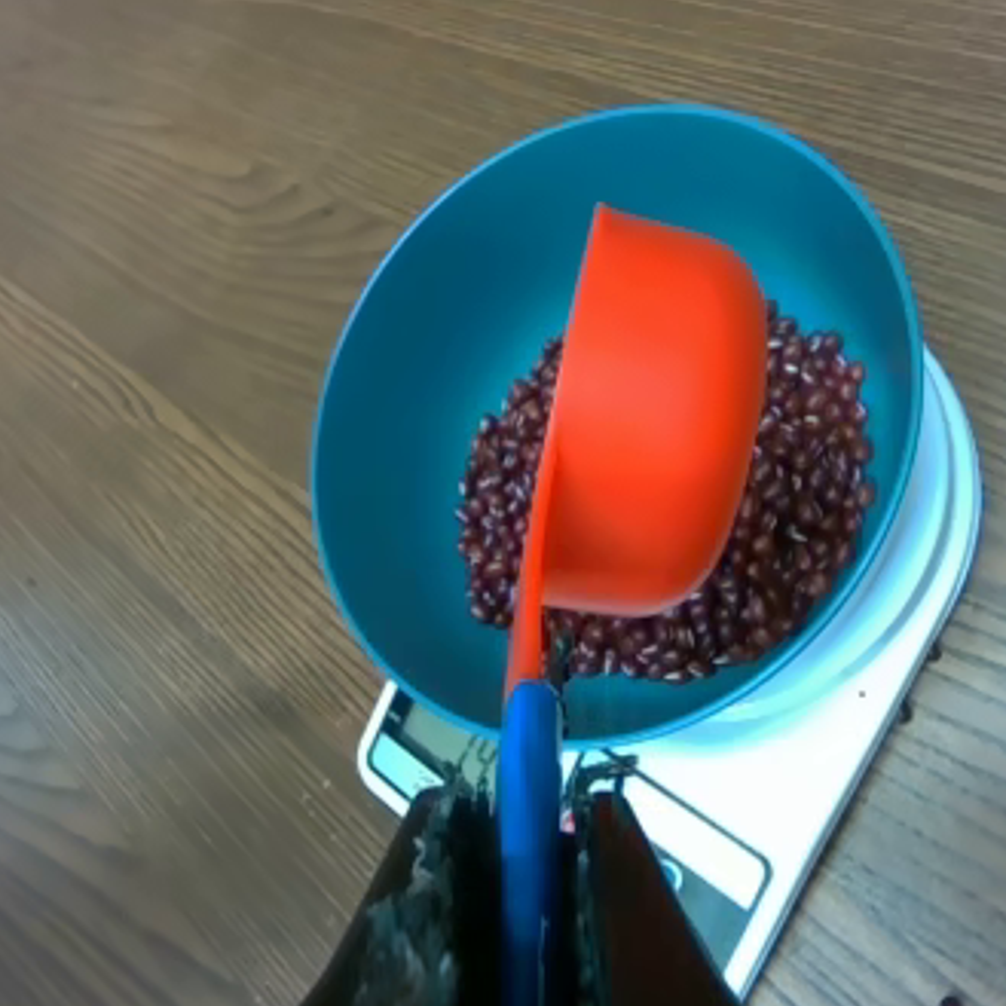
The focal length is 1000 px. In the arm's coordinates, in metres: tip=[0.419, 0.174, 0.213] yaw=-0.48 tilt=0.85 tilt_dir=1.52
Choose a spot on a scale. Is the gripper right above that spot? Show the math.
Scale: at (741, 784)
Going straight down, the gripper lands at: (885, 822)
Offset right in the image ≈ -0.036 m
Offset up in the image ≈ 0.011 m
Image right, in the arm's axes = (cos(yaw), sin(yaw)) = (cos(-0.48), sin(-0.48)) = (0.887, -0.462)
Image up, in the arm's axes = (-sin(yaw), cos(yaw)) = (0.462, 0.887)
Move = offset right × image right + offset up × image up = -0.036 × (0.887, -0.462) + 0.011 × (0.462, 0.887) = (-0.027, 0.026) m
Goal = tip + move = (0.419, 0.174) + (-0.027, 0.026) = (0.392, 0.200) m
Distance to move = √((-0.027)² + 0.026²) = 0.037 m
Lined up (within 0.02 m)? 0.037 ≥ 0.02, so no
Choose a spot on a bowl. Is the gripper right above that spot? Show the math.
Bowl: at (689, 163)
Going straight down, the gripper lands at: (885, 822)
Offset right in the image ≈ -0.022 m
Offset up in the image ≈ 0.170 m
Image right, in the arm's axes = (cos(yaw), sin(yaw)) = (cos(-0.48), sin(-0.48)) = (0.887, -0.462)
Image up, in the arm's axes = (-sin(yaw), cos(yaw)) = (0.462, 0.887)
Move = offset right × image right + offset up × image up = -0.022 × (0.887, -0.462) + 0.170 × (0.462, 0.887) = (0.059, 0.161) m
Goal = tip + move = (0.419, 0.174) + (0.059, 0.161) = (0.478, 0.335) m
Distance to move = √(0.059² + 0.161²) = 0.171 m
Lined up (within 0.02 m)? 0.171 ≥ 0.02, so no
